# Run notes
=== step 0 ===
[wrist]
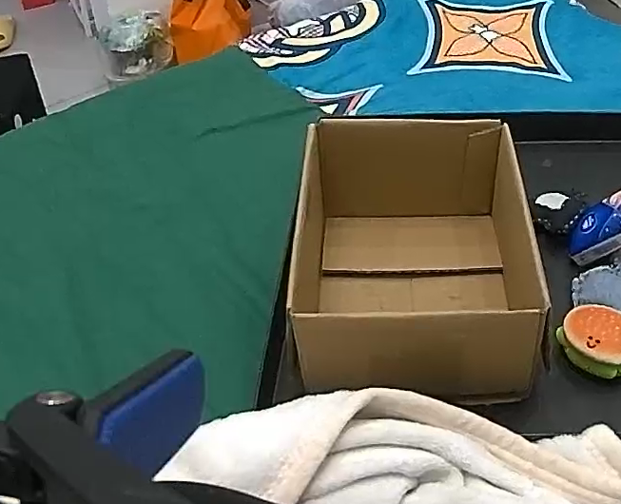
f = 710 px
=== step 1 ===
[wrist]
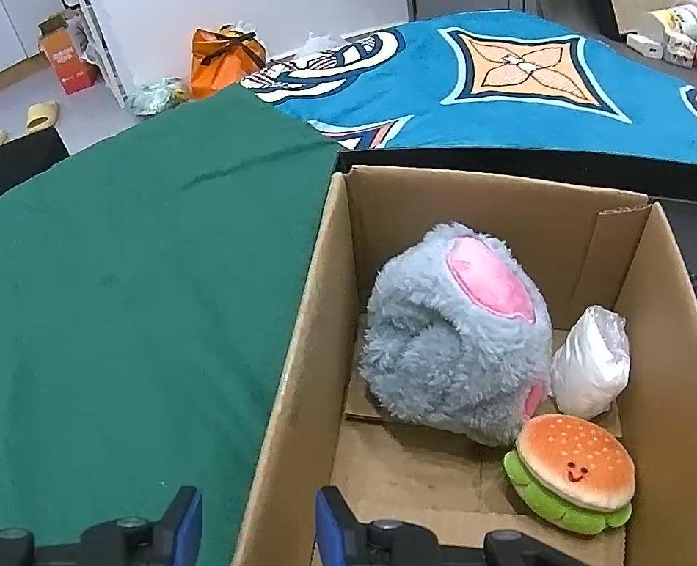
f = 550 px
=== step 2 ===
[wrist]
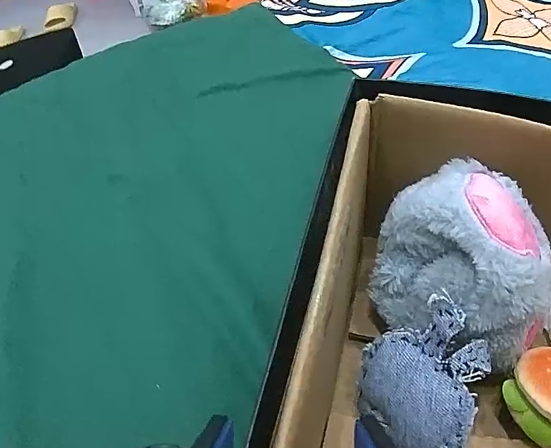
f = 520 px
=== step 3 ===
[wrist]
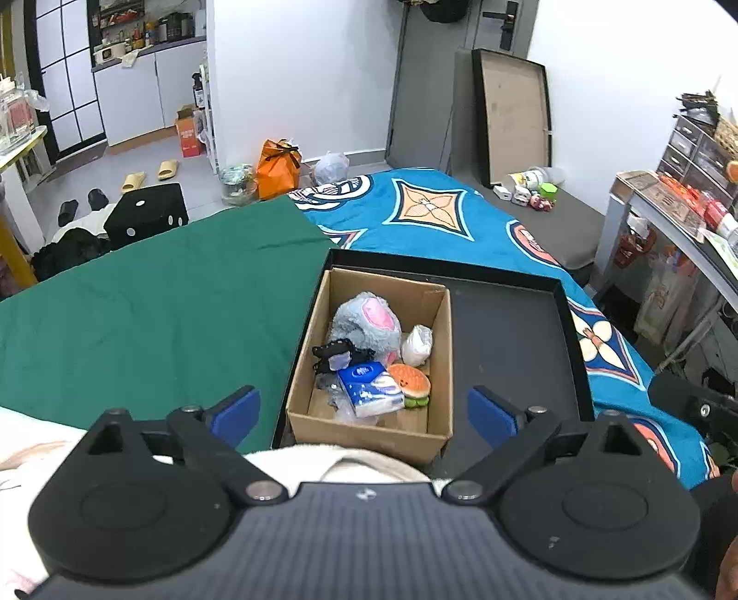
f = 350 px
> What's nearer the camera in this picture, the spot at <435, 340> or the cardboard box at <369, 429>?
The cardboard box at <369, 429>.
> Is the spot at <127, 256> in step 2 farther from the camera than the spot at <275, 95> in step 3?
Nope.
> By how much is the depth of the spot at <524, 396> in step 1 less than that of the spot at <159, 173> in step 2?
168 millimetres.
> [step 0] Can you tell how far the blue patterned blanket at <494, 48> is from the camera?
~789 millimetres.
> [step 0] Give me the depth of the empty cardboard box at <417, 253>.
~549 millimetres.
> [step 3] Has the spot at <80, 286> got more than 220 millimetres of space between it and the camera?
Yep.
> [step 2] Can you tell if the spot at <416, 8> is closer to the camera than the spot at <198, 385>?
Nope.
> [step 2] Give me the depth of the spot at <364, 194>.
~245 millimetres.
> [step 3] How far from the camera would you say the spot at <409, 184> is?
~769 millimetres.
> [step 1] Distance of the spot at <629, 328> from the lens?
~241 millimetres.
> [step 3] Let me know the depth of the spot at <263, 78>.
~1241 millimetres.
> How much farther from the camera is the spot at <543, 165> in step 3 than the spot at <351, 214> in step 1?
718 millimetres.
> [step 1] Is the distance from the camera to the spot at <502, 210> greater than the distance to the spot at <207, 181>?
Nope.
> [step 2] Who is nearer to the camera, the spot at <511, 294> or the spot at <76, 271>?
The spot at <511, 294>.
